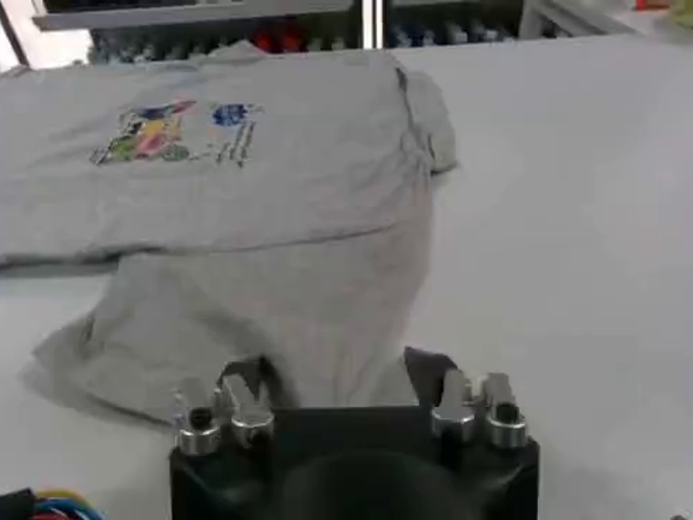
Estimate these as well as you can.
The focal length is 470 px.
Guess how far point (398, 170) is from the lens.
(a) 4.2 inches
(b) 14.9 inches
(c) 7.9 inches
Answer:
b
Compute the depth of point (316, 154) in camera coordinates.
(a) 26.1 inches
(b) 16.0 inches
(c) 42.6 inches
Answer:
b
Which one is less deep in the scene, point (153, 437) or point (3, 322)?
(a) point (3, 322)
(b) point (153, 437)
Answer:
b
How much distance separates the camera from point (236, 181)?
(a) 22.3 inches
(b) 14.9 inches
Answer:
b
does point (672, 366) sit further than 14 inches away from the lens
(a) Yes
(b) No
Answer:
b
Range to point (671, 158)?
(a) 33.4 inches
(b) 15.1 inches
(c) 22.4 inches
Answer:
b
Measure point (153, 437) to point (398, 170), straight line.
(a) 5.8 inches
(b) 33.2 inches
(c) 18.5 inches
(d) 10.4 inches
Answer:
d
